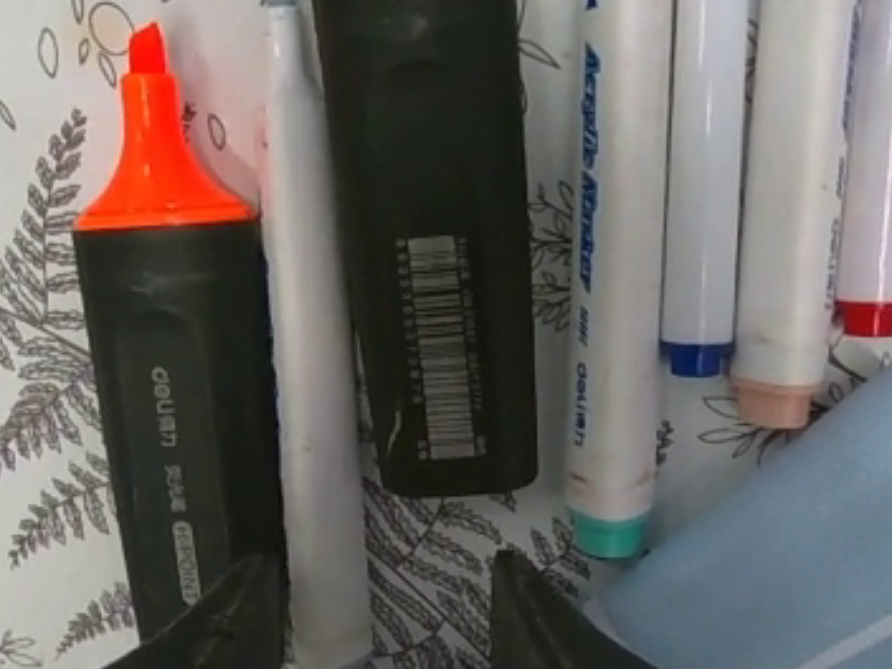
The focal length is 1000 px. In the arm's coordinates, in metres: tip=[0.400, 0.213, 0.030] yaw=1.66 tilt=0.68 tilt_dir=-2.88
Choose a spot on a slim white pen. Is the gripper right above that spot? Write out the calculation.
Slim white pen: at (328, 571)
Where the gripper would land: (397, 550)
Offset right in the image ≈ -0.010 m
Offset up in the image ≈ -0.001 m
Image right, in the arm's axes = (cos(yaw), sin(yaw)) = (cos(1.66), sin(1.66)) = (-0.089, 0.996)
Image up, in the arm's axes = (-sin(yaw), cos(yaw)) = (-0.996, -0.089)
Move = offset right × image right + offset up × image up = -0.010 × (-0.089, 0.996) + (-0.001) × (-0.996, -0.089) = (0.002, -0.010) m
New position = tip + move = (0.400, 0.213) + (0.002, -0.010) = (0.402, 0.203) m
Length of the move = √(0.002² + (-0.010)²) = 0.010 m
Lined up (within 0.02 m)? 0.010 < 0.02, so yes
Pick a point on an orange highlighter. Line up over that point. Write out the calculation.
Orange highlighter: at (171, 247)
Where the gripper would land: (397, 550)
Offset right in the image ≈ -0.030 m
Offset up in the image ≈ 0.048 m
Image right, in the arm's axes = (cos(yaw), sin(yaw)) = (cos(1.66), sin(1.66)) = (-0.089, 0.996)
Image up, in the arm's axes = (-sin(yaw), cos(yaw)) = (-0.996, -0.089)
Move = offset right × image right + offset up × image up = -0.030 × (-0.089, 0.996) + 0.048 × (-0.996, -0.089) = (-0.045, -0.034) m
New position = tip + move = (0.400, 0.213) + (-0.045, -0.034) = (0.355, 0.179) m
Length of the move = √((-0.045)² + (-0.034)²) = 0.056 m
Lined up to begin with (within 0.02 m)? 0.056 ≥ 0.02, so no
